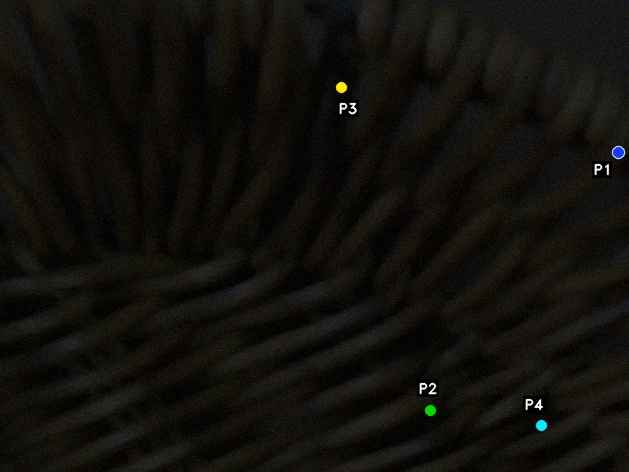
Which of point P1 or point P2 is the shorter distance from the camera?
point P1
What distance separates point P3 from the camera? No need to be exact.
16cm
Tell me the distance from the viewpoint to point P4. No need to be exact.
18cm
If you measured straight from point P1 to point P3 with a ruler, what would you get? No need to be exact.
4cm
